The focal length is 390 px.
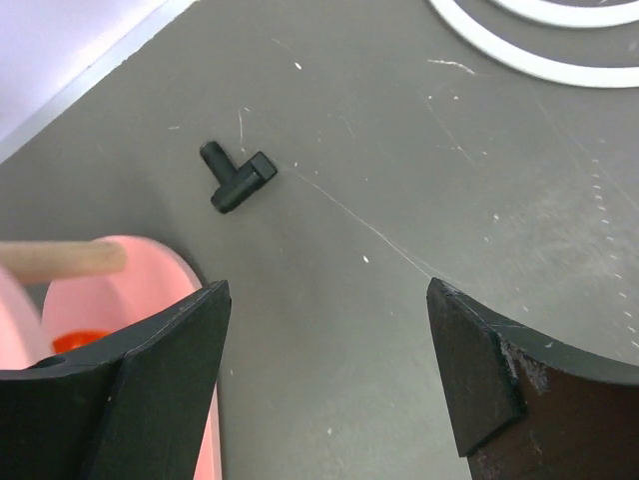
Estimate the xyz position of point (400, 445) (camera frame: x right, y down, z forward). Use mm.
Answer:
(66, 178, 337)

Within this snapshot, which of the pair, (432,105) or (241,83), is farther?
(241,83)

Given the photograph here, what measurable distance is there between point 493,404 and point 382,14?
339 mm

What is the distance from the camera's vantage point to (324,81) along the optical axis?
1.138 ft

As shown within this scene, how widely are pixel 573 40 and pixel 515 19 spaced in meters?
0.047

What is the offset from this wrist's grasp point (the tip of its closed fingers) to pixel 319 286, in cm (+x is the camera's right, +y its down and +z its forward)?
(-0.6, 2.2, 20.1)

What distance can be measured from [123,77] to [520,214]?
0.398 meters

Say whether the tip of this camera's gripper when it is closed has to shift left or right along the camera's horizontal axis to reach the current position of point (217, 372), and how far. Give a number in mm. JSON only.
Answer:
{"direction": "left", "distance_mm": 38}

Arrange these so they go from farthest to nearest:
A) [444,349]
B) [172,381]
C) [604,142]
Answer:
[604,142]
[444,349]
[172,381]

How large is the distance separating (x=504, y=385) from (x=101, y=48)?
1.535 ft

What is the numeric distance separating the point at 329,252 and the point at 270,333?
9.4 cm

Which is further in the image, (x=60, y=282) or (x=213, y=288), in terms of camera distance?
(x=60, y=282)

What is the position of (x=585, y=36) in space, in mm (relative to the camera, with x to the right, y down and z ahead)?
(204, -159, 301)

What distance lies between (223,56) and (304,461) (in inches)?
15.15

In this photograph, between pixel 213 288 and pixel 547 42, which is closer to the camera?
pixel 213 288

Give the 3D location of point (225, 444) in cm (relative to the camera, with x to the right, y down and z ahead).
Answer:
(-9.5, 19.5, 37.1)

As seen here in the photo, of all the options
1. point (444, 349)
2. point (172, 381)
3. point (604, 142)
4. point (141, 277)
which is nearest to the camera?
point (172, 381)

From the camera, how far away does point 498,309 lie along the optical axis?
319mm

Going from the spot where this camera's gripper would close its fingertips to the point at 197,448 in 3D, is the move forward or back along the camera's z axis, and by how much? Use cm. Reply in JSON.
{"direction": "back", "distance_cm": 3.2}

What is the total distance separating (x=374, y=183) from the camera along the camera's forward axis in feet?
1.112

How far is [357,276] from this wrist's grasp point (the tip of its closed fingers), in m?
0.196

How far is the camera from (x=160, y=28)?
1.249 feet

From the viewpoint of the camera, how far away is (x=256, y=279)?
1.189ft

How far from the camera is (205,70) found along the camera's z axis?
1.219 ft

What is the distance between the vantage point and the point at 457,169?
32.4 cm

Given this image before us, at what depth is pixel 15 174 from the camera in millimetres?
421

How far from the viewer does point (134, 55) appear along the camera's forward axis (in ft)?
1.275
